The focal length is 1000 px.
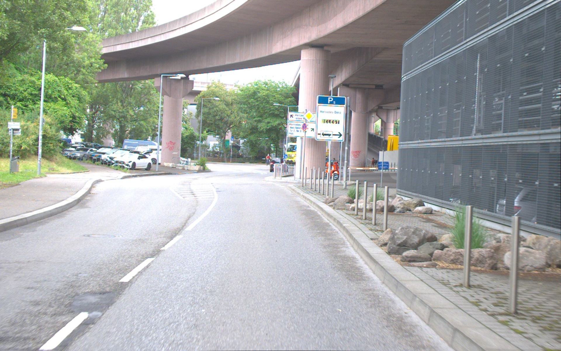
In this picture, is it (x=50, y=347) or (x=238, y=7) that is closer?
(x=50, y=347)

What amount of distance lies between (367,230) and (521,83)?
502 cm

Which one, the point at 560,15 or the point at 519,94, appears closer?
the point at 560,15

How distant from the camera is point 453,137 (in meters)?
29.5

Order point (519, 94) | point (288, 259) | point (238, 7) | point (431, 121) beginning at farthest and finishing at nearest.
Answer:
point (238, 7), point (431, 121), point (519, 94), point (288, 259)

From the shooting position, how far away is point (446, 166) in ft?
101

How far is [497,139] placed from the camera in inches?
938

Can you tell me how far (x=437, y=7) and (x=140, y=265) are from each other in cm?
3542

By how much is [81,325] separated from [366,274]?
18.4 ft

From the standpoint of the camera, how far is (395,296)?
11.6m

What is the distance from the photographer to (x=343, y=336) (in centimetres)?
890

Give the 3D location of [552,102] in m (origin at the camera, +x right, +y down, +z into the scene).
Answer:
(5.28, -1.32, 19.29)

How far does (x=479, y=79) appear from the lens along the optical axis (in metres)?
26.3

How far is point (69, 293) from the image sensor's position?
37.1 feet

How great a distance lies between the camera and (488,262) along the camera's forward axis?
528 inches

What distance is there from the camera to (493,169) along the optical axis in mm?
24239

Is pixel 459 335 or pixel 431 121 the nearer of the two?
pixel 459 335

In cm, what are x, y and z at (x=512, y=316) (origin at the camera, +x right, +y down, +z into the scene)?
(215, 132, 919)

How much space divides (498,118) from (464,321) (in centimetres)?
1575

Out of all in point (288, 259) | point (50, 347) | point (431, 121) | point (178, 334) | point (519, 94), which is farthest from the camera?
point (431, 121)

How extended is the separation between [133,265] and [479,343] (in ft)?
24.7

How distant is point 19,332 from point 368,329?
3.14 metres

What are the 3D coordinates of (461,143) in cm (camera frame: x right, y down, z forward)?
(518, -80, 2838)
